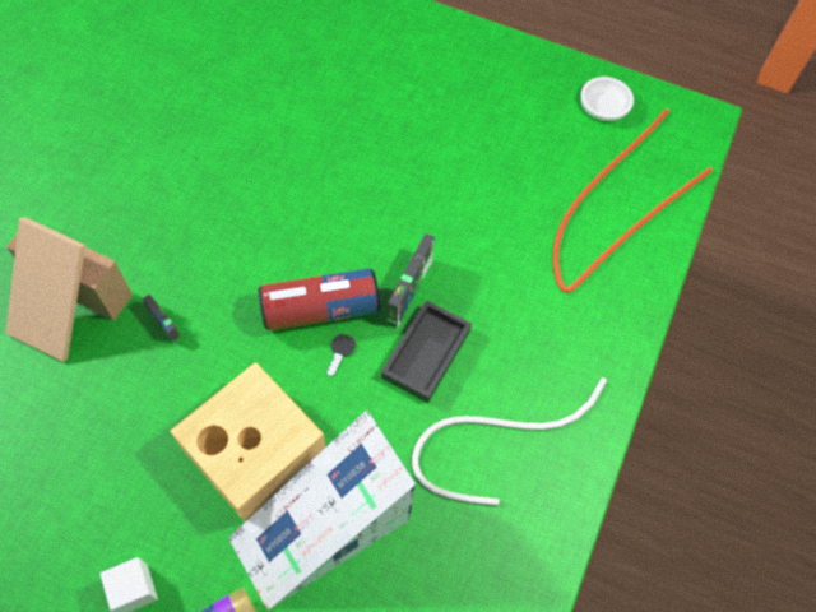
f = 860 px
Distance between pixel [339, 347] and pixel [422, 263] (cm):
13.6 centimetres
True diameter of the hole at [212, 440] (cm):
3.3 centimetres
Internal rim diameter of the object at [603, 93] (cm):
6.1 centimetres
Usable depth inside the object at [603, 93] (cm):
1.6 centimetres
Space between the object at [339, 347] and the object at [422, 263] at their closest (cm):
4.3 centimetres
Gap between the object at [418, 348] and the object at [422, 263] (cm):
1.5 centimetres
